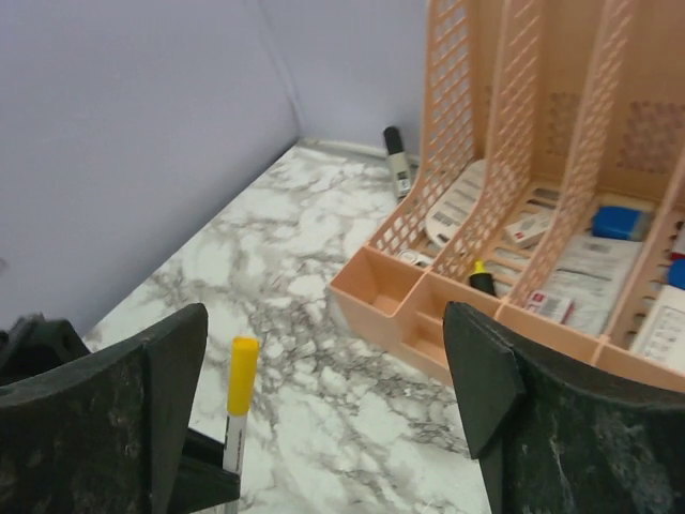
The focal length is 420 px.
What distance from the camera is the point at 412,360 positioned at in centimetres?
43.7

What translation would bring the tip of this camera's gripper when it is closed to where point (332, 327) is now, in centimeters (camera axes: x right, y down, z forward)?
(-0.8, 6.4, 36.3)

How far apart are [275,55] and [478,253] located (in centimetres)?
50.3

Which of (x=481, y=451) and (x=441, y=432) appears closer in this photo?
(x=481, y=451)

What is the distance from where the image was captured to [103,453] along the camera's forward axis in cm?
8.2

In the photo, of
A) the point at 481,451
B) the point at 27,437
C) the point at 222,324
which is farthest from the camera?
the point at 222,324

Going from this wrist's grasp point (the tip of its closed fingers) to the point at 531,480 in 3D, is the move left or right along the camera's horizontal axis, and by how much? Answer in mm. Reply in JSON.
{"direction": "right", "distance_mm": 44}

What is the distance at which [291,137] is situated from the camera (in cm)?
83.9

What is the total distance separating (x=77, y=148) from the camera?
1.864 feet

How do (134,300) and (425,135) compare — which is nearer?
(425,135)

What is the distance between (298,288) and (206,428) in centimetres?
20.3

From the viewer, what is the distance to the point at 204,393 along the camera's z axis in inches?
19.61

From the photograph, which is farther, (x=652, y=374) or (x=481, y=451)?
(x=652, y=374)

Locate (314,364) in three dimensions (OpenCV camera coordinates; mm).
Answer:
(-35, 121, 485)

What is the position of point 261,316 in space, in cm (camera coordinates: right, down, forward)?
(-10.8, 7.5, 55.3)

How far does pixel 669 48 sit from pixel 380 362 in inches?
15.99

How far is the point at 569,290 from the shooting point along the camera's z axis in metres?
0.439

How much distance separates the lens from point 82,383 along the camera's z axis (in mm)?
78

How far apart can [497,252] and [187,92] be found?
1.704 ft

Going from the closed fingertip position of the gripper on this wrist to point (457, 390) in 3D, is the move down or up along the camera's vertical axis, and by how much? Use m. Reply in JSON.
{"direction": "down", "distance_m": 0.023}

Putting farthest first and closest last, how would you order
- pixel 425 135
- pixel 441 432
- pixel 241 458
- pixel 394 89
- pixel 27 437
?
pixel 394 89
pixel 425 135
pixel 441 432
pixel 241 458
pixel 27 437

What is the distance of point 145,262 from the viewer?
69.4cm

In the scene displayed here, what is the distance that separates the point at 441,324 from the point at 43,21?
0.579m

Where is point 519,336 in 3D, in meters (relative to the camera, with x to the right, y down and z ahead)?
(0.045, 0.020, 0.108)

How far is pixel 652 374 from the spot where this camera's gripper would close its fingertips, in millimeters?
296

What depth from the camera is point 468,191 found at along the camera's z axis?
21.92 inches

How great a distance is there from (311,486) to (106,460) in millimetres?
359
